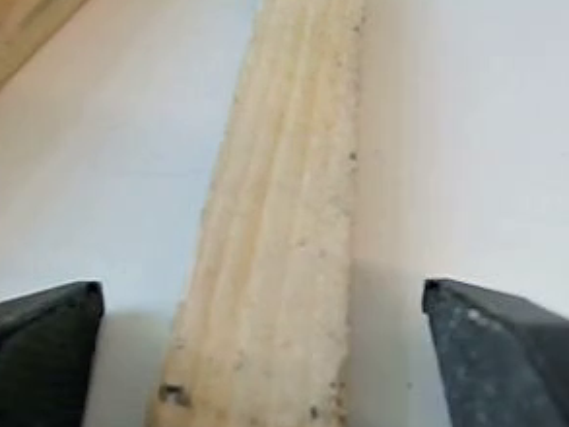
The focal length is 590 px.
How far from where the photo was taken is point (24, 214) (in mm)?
115

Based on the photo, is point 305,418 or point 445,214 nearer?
point 305,418

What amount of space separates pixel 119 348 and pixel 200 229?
0.079 feet

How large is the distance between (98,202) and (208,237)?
0.032 meters

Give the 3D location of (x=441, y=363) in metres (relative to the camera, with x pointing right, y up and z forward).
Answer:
(0.024, -0.023, 0.087)

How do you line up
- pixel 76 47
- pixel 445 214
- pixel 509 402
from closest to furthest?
1. pixel 509 402
2. pixel 445 214
3. pixel 76 47

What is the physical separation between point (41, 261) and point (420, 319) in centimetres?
6.9

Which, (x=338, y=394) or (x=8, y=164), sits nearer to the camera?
(x=338, y=394)

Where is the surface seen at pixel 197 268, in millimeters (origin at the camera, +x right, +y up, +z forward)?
(-14, -9, 94)

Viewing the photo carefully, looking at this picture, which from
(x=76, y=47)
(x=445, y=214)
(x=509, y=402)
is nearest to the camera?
(x=509, y=402)

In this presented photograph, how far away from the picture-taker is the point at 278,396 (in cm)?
8.1

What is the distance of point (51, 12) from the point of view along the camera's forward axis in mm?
146

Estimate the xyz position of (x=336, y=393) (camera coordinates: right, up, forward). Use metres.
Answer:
(0.007, -0.026, 0.082)

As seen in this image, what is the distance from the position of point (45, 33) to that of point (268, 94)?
0.063m

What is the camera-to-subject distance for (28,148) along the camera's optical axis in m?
0.127

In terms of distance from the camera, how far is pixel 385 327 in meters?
0.101

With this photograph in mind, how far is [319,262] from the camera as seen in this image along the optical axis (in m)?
0.096

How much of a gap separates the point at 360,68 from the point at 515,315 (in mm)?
72

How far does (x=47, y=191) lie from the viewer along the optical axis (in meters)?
0.119

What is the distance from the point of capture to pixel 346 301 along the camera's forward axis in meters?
0.092

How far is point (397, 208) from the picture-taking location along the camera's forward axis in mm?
118

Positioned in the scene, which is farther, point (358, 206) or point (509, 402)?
point (358, 206)

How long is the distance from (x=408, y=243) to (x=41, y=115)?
0.278 feet
